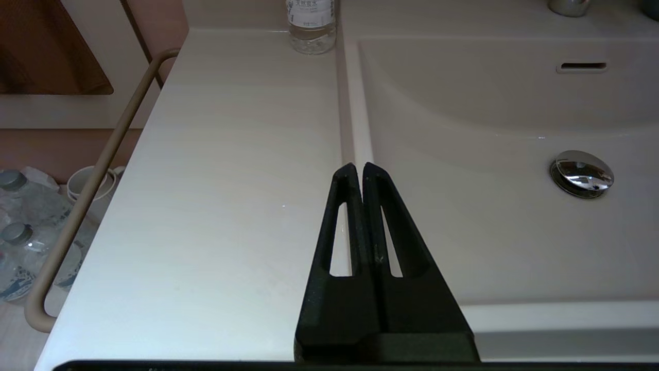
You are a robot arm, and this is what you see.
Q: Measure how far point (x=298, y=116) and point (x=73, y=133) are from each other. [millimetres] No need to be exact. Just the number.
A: 611
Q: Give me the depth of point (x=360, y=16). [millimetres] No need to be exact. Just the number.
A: 444
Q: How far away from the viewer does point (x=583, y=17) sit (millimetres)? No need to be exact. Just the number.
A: 444
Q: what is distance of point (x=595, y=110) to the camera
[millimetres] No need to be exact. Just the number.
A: 464
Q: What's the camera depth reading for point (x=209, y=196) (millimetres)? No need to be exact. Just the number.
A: 320
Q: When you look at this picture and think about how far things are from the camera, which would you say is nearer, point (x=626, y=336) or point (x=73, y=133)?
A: point (x=626, y=336)
